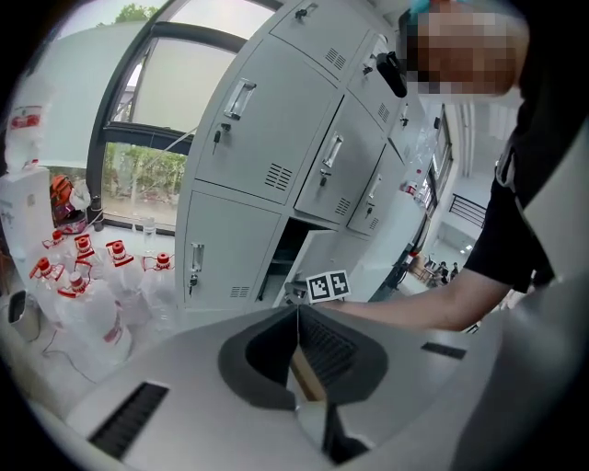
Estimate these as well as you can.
### How far does the camera sit from pixel (323, 294) in centimeters? Format: JSON
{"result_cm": 30.9}

### what depth is pixel (395, 127) at
(in centimeters) Format: JSON
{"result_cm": 44.9}

### If I drew a straight line from pixel (245, 155) to pixel (415, 235), how long would it be in centimeters? Format: JSON
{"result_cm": 241.8}

### How far away does pixel (264, 109) sit from the point where this was shot in centimeters? Format: JSON
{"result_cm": 27.1}

### What's the camera's distance to pixel (245, 155) in centimeters? Format: JSON
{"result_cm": 31.1}

